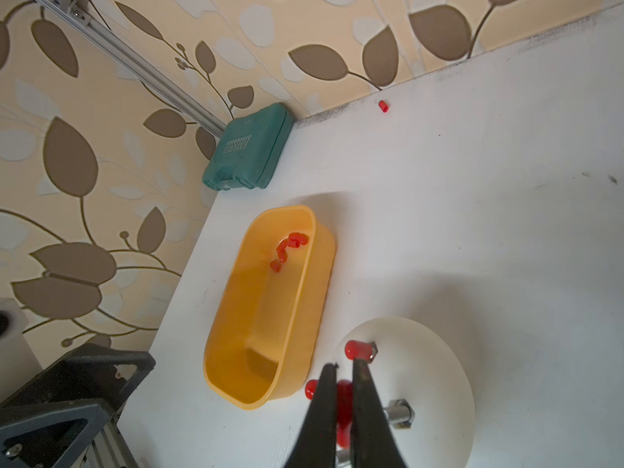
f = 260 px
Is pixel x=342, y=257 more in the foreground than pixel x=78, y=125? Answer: yes
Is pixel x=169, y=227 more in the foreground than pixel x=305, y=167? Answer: no
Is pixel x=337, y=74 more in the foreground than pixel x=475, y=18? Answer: no
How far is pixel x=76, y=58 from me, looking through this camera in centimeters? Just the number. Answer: 61.6
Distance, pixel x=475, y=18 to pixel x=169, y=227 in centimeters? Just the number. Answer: 78.3
